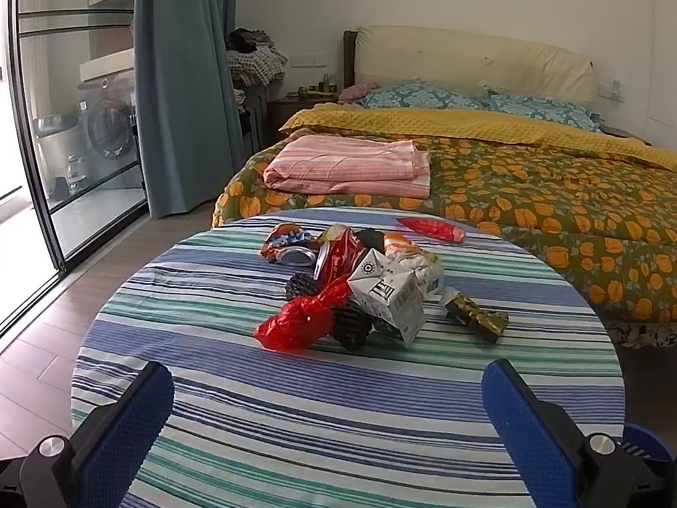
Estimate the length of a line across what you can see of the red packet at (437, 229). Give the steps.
Actual size: about 11.8 cm
Edges: (397, 219), (464, 236)
Apparent size = sqrt((464 - 397)^2 + (236 - 219)^2) = 69 px
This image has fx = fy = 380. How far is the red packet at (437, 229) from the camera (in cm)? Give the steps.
Depth = focal length * actual size / apparent size = 380 * 11.8 / 69 = 65.0 cm
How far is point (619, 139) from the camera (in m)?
1.20
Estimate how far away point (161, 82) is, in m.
1.57
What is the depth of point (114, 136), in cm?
217.8
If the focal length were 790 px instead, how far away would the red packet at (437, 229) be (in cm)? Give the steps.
Depth = focal length * actual size / apparent size = 790 * 11.8 / 69 = 135.1 cm
